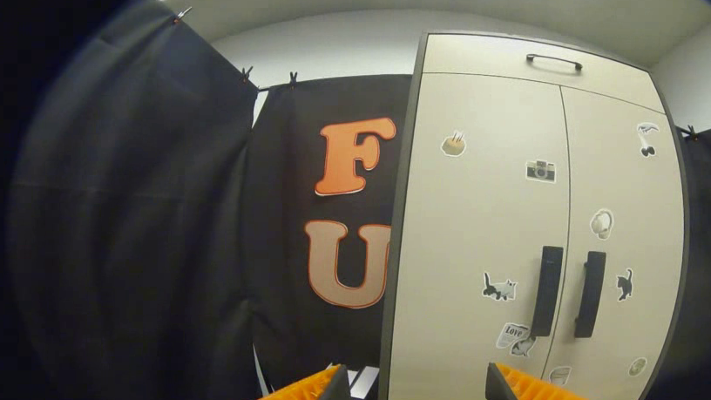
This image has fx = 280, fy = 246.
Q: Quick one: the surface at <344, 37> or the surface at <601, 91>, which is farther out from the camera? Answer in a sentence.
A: That's the surface at <344, 37>.
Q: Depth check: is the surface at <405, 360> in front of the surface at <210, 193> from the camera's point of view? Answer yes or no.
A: yes
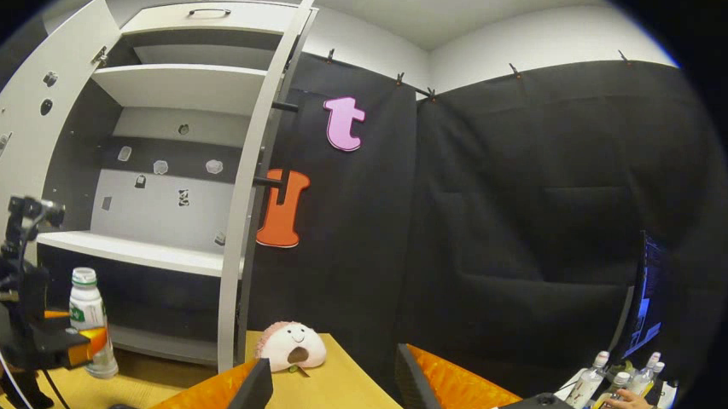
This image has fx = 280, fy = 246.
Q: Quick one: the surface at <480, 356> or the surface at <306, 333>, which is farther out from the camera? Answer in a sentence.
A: That's the surface at <480, 356>.
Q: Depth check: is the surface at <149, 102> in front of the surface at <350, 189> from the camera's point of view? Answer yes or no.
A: yes
